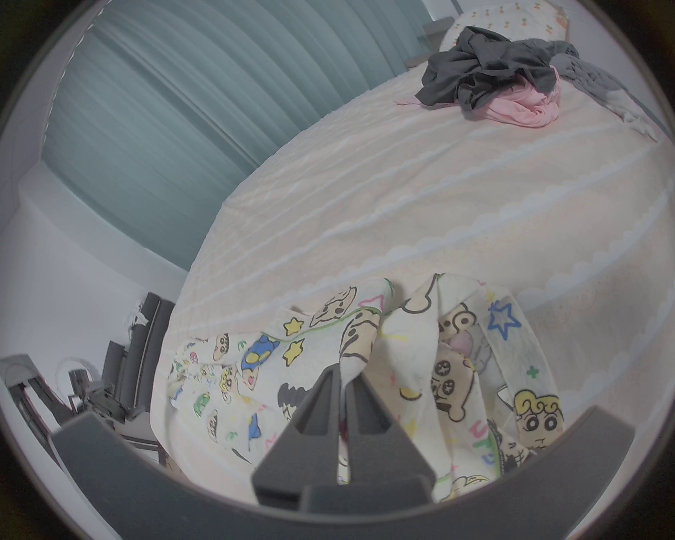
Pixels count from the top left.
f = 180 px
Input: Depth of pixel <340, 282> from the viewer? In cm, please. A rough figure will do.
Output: 19
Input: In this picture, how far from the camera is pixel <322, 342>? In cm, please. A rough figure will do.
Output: 11
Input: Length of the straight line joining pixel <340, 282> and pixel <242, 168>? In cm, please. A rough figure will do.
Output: 149
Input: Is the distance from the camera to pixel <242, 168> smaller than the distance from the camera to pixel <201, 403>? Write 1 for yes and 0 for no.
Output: 0
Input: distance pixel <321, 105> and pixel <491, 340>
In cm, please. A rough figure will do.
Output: 146
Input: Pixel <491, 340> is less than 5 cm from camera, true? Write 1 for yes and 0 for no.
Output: 0
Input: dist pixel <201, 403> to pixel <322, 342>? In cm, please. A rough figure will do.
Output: 27
